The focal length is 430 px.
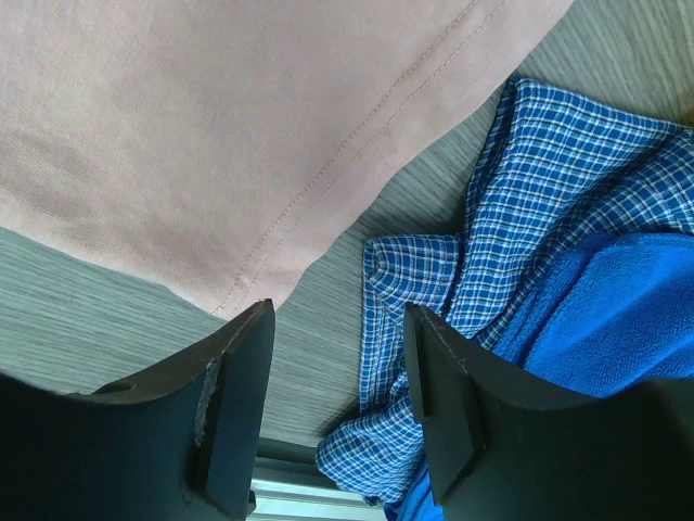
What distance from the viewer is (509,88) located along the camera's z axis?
0.16 meters

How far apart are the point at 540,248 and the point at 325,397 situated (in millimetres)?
144

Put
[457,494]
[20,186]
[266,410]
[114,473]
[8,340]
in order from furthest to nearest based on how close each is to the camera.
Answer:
[266,410] > [8,340] > [20,186] > [457,494] > [114,473]

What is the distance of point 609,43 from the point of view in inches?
6.37

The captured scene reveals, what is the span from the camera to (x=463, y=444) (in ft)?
0.26

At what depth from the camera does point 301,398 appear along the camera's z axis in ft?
0.80

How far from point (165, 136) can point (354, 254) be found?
0.09 metres

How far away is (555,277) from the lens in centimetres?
18.6

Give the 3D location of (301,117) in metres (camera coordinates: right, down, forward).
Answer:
(-0.016, -0.048, 0.144)

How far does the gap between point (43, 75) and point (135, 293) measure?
83 mm

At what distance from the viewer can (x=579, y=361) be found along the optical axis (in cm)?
20.4

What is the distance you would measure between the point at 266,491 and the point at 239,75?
281mm

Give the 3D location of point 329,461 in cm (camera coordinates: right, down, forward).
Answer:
(-1.2, 12.2, 25.5)

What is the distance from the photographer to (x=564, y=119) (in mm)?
166

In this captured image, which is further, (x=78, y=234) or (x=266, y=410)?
(x=266, y=410)

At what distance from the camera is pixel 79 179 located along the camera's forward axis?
13.4 cm

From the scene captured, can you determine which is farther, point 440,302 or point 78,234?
point 440,302

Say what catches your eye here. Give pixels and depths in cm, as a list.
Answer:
- blue checked cloth [510,217]: 18.0 cm
